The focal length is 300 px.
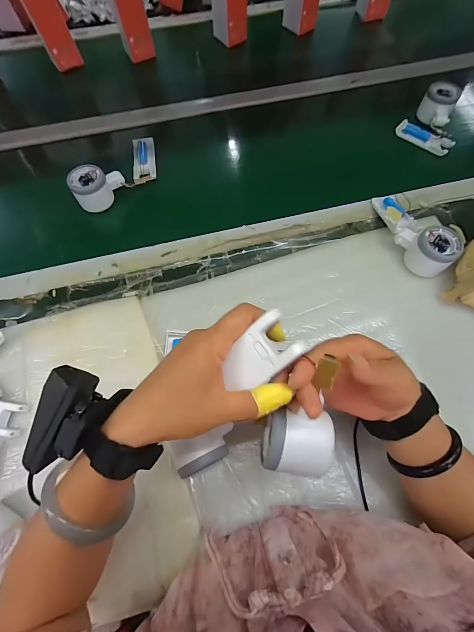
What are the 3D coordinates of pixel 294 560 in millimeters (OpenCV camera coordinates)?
(50, 210, 264)

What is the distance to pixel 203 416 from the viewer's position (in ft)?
0.71

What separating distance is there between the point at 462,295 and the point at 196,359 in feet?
1.33

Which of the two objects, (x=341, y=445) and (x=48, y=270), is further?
(x=48, y=270)

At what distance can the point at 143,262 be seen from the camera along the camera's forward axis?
481 mm

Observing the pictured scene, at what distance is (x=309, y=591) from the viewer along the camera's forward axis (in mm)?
231

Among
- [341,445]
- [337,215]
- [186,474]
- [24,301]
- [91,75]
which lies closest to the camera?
[186,474]

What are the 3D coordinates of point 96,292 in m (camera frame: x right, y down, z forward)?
(-0.211, -0.036, 0.459)

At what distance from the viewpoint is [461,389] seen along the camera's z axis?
1.312 feet

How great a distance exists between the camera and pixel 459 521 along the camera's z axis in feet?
0.96

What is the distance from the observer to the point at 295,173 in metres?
0.74

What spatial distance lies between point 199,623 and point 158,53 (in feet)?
3.49

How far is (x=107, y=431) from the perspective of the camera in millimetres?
215

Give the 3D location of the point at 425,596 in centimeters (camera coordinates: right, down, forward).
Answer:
(13.1, 19.5, 21.2)

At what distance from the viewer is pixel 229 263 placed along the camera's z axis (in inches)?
18.88

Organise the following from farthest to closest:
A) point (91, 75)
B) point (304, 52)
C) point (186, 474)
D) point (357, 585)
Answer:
point (91, 75)
point (304, 52)
point (186, 474)
point (357, 585)

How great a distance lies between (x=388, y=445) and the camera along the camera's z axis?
0.31 metres

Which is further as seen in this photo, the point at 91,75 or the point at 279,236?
the point at 91,75

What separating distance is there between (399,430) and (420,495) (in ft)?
0.33

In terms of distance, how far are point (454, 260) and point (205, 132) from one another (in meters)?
0.67

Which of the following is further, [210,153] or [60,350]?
[210,153]

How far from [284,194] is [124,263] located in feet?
1.54

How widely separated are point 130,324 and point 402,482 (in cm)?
38.6
